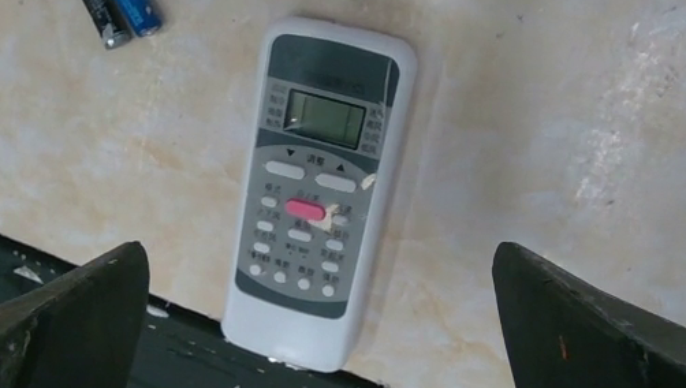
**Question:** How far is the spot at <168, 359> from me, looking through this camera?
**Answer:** 0.271 metres

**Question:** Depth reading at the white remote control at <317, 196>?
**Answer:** 0.213 metres

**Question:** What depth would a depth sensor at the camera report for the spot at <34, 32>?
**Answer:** 0.235 metres

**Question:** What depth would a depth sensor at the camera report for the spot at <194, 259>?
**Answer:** 0.253 metres

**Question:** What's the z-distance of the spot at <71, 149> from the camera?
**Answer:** 0.249 metres

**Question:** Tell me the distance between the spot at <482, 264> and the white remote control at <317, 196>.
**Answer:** 0.068 metres

